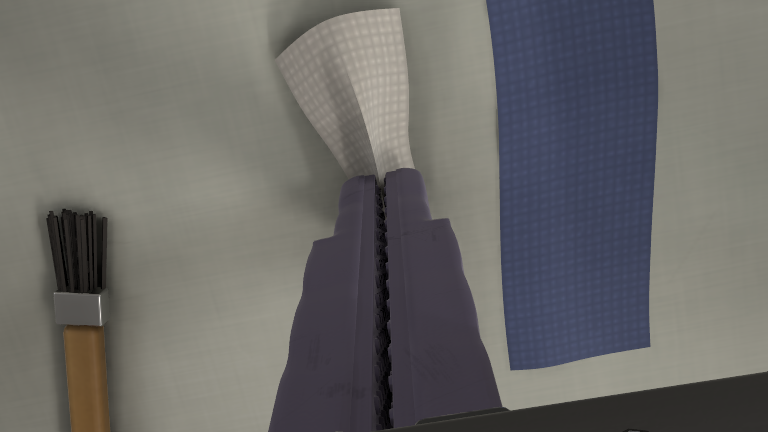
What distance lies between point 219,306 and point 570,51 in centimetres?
14.4

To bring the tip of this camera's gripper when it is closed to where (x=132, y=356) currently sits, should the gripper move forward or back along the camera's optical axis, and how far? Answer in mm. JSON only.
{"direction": "forward", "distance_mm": 24}

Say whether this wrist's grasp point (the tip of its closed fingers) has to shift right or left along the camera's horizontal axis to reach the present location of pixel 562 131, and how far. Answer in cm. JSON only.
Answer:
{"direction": "right", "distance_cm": 5.6}

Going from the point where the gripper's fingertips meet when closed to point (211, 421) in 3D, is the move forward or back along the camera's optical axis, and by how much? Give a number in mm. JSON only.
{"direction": "forward", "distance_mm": 30}

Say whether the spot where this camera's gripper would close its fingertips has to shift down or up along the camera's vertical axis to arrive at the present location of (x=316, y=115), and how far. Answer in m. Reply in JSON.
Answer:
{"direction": "up", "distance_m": 0.029}

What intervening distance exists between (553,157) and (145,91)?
0.435 ft

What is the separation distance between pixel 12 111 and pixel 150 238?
59 mm

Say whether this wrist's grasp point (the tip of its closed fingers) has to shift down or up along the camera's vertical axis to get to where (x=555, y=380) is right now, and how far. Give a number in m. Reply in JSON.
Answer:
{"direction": "down", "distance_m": 0.061}

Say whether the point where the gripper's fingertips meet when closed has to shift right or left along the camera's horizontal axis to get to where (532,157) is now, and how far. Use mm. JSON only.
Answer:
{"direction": "right", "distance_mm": 47}

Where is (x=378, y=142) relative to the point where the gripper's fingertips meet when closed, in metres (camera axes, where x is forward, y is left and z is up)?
(-0.007, 0.003, 0.020)

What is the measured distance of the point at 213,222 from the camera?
0.219 meters

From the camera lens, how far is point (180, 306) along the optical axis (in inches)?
8.93

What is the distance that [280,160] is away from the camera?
0.213 metres

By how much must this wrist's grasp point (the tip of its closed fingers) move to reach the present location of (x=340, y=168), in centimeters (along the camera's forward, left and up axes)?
(0.5, 1.5, 1.3)

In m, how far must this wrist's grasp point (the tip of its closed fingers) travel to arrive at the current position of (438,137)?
0.028

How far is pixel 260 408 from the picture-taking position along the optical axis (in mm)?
237

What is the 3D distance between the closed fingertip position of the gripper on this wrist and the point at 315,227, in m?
0.027

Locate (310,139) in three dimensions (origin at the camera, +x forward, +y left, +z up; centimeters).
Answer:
(21.1, 2.4, 2.5)

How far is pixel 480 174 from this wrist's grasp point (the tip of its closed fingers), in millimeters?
33

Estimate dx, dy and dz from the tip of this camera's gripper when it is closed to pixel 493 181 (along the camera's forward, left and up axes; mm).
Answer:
(5, -35, 9)
